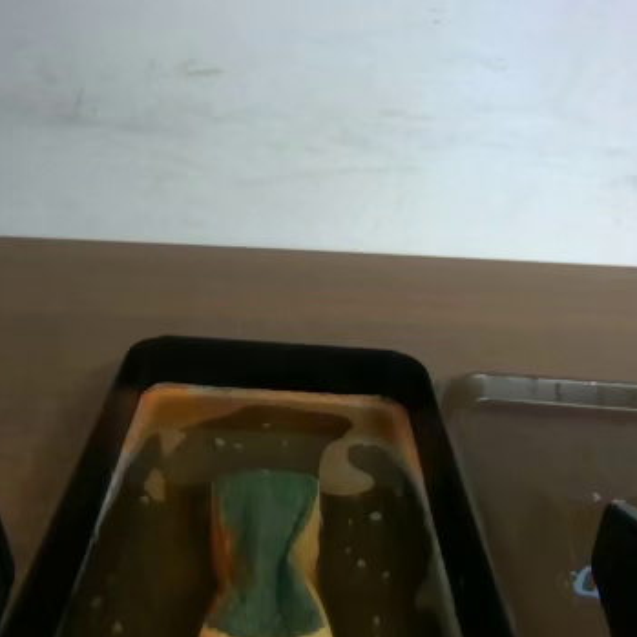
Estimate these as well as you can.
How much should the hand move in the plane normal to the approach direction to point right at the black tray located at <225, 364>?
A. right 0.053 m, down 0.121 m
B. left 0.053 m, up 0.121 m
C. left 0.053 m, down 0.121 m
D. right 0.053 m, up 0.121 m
C
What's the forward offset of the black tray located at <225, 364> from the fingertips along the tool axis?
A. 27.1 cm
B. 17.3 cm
A
